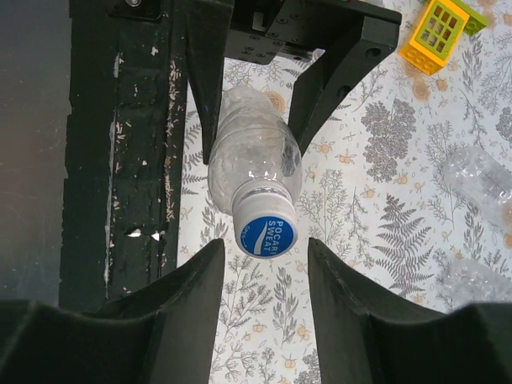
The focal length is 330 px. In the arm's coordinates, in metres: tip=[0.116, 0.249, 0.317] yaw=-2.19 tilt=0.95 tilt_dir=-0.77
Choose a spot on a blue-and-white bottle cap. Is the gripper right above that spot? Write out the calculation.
Blue-and-white bottle cap: pixel (264, 216)
Going straight down, the gripper lands at: (265, 244)
Gap right in the image ≈ -0.002 m
Gap up in the image ≈ 0.013 m
Image right, in the arm's axes = (cos(yaw), sin(yaw)) = (cos(-2.19), sin(-2.19)) = (-0.580, -0.814)
Image up, in the arm's axes = (-sin(yaw), cos(yaw)) = (0.814, -0.580)
Move = gap right × image right + gap up × image up = -0.002 × (-0.580, -0.814) + 0.013 × (0.814, -0.580) = (0.012, -0.006) m
Target = tip + move = (0.116, 0.249) + (0.012, -0.006) = (0.128, 0.243) m
Distance to move = √(0.012² + (-0.006)²) = 0.013 m
Lined up (within 0.02 m)? 0.013 < 0.02, so yes
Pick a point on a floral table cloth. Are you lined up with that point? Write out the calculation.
Floral table cloth: pixel (372, 178)
Going straight down, the gripper lands at: (265, 244)
Gap right in the image ≈ 0.217 m
Gap up in the image ≈ 0.075 m
Image right, in the arm's axes = (cos(yaw), sin(yaw)) = (cos(-2.19), sin(-2.19)) = (-0.580, -0.814)
Image up, in the arm's axes = (-sin(yaw), cos(yaw)) = (0.814, -0.580)
Move = gap right × image right + gap up × image up = 0.217 × (-0.580, -0.814) + 0.075 × (0.814, -0.580) = (-0.065, -0.220) m
Target = tip + move = (0.116, 0.249) + (-0.065, -0.220) = (0.051, 0.029) m
Distance to move = √((-0.065)² + (-0.220)²) = 0.229 m
Lined up (within 0.02 m)? 0.229 ≥ 0.02, so no
